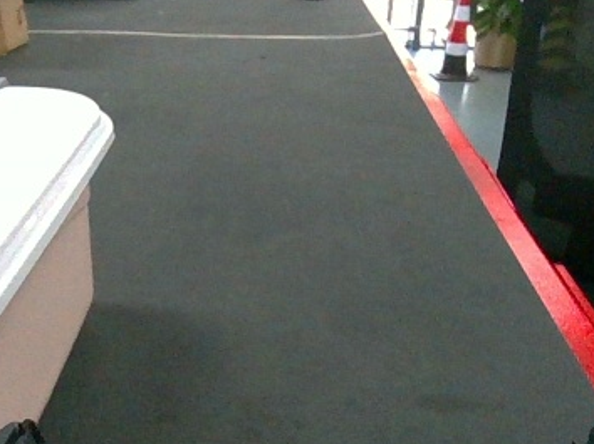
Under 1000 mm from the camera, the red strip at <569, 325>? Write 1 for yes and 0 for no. 1
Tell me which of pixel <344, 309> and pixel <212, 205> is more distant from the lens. pixel <212, 205>
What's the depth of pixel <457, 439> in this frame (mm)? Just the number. 401
